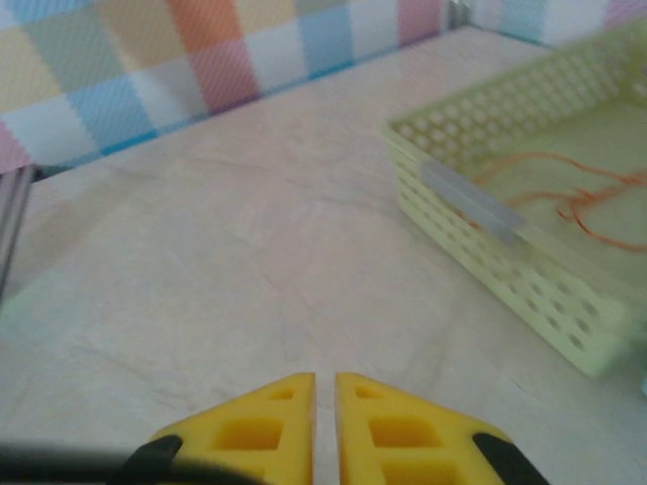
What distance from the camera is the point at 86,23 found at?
50.0 cm

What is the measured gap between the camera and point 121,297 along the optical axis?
336 millimetres

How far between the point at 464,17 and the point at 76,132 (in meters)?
0.657

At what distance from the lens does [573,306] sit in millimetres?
200

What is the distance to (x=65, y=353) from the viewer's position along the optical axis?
302mm

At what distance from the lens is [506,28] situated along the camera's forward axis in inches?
24.50

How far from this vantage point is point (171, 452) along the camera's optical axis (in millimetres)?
60

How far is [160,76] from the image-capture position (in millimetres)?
570

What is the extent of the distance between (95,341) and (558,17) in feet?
2.210

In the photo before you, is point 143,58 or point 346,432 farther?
point 143,58

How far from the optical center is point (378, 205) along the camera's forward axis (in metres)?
0.361

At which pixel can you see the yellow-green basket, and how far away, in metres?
(475, 207), 0.218 metres

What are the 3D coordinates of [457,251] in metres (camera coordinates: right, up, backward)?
(0.100, -0.005, -0.286)

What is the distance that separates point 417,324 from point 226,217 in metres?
0.215

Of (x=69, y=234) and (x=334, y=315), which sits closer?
(x=334, y=315)

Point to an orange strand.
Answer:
[581, 199]

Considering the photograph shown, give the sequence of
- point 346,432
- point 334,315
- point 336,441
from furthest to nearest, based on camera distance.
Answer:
1. point 334,315
2. point 336,441
3. point 346,432

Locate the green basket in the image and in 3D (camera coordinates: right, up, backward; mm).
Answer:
(485, 253), at (106, -6, -251)

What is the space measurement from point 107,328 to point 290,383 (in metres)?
0.282

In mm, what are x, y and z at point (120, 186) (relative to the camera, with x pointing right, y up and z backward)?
(-238, 69, -474)
